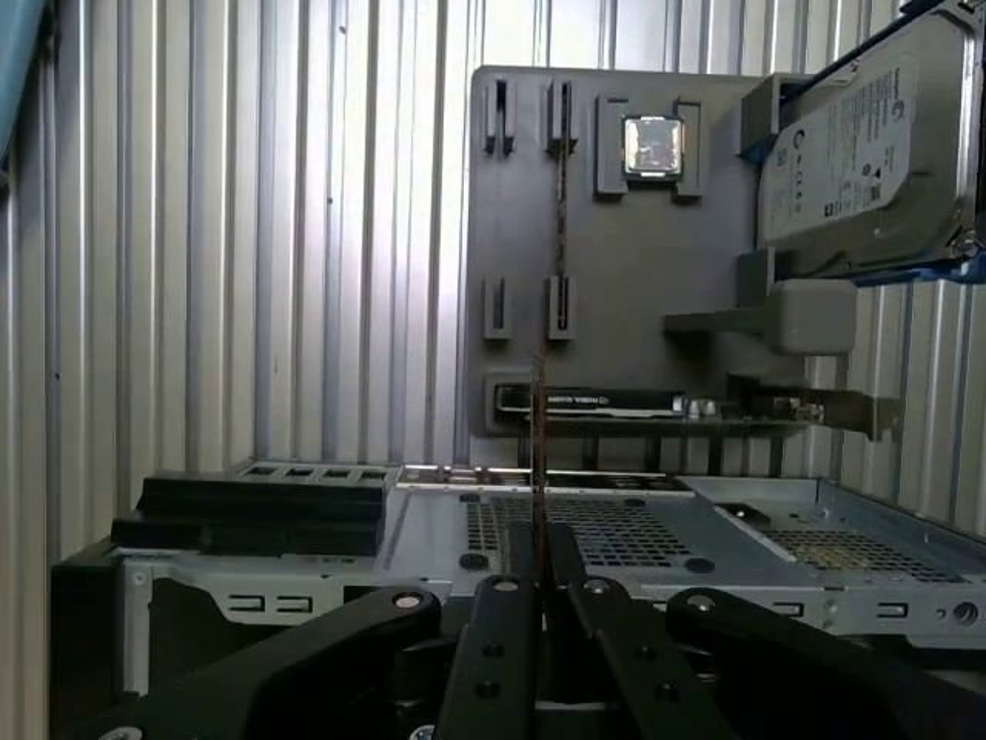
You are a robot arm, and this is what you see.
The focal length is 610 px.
open gripper how much for the small square silver processor chip at (652, 137), in centimetres? Number only. 3.4
How far away from the viewer does the small square silver processor chip at (652, 137) sit, in centimetres? Number only. 34.3
